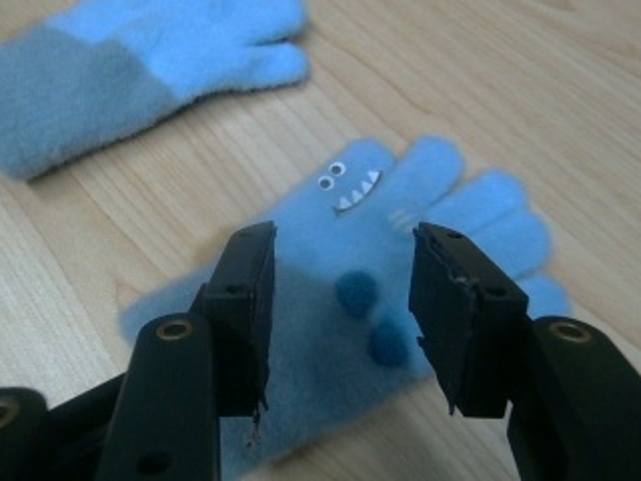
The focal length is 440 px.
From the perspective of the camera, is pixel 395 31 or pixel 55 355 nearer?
pixel 55 355

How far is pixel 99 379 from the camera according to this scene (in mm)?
124

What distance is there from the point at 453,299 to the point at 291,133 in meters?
0.103

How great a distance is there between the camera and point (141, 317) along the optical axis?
0.433ft

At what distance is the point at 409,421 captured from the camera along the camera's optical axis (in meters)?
0.127

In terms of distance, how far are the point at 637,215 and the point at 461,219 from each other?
7.1 cm

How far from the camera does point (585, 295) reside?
0.484 ft

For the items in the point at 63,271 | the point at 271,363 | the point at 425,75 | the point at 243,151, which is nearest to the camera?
the point at 271,363

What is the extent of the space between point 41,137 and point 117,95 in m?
0.029

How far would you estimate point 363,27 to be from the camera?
185mm

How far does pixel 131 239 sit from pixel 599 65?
200 mm

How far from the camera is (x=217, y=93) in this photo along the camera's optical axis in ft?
0.544

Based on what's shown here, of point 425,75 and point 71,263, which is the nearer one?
point 71,263

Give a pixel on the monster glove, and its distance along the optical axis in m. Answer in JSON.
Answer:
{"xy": [377, 301], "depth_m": 0.123}

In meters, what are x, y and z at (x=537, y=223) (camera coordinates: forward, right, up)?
(0.152, 0.074, 0.006)

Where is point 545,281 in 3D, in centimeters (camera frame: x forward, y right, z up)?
(14.6, 7.4, -1.3)

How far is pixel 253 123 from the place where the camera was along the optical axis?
162 millimetres

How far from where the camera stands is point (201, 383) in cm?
5.9
